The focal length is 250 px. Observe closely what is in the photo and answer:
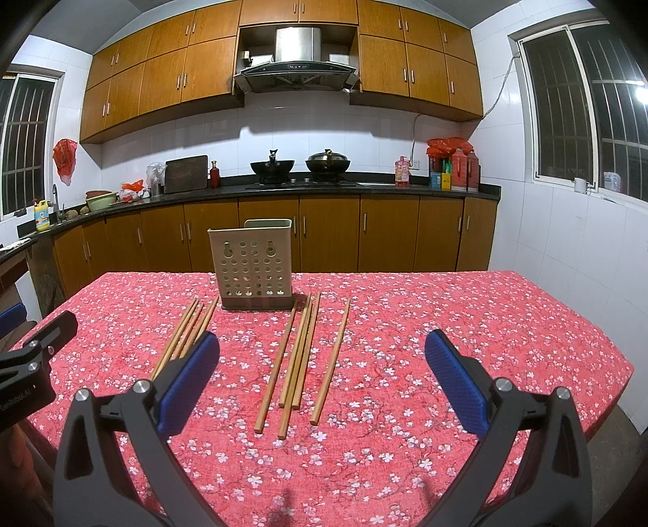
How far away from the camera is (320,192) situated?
147.0cm

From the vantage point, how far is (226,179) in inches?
73.99

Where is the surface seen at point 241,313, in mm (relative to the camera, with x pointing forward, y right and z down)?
(404, -138, 84)

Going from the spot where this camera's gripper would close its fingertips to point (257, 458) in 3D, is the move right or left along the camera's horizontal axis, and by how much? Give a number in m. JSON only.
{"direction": "left", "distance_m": 0.059}

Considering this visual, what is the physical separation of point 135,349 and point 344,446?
1.046ft

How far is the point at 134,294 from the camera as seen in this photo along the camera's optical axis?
434 mm

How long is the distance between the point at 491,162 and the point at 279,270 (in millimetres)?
2081

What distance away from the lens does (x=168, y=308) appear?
40.0 centimetres

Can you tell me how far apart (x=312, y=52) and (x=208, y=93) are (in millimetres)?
817

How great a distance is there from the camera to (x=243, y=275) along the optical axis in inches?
15.49

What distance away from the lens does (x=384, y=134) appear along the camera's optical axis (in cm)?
189.1

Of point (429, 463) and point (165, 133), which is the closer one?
point (429, 463)

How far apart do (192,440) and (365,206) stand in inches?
59.43

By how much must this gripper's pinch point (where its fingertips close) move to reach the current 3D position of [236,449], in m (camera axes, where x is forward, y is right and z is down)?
(0.043, -0.081, 0.133)

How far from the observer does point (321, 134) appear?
185.3 centimetres

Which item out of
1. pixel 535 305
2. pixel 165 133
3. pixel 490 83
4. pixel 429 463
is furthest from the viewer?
pixel 165 133

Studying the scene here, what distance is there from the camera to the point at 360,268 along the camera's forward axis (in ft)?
5.472

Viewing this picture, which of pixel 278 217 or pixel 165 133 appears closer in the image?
pixel 278 217

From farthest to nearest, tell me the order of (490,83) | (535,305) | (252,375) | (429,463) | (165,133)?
(165,133) > (490,83) > (535,305) > (252,375) > (429,463)

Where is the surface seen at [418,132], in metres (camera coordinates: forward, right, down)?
(1.903, 0.861, -1.187)

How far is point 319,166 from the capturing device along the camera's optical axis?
5.353 feet

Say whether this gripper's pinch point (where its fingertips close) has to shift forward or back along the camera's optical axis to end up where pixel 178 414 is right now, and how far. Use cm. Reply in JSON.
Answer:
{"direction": "back", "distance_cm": 6.8}

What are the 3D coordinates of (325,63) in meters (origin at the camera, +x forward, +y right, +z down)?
(1.268, 0.013, -1.346)

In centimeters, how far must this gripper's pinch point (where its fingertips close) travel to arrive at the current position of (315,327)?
24.9

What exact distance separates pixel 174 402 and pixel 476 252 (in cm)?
209.5

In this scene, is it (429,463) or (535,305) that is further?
(535,305)

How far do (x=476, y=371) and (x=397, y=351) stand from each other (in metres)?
0.258
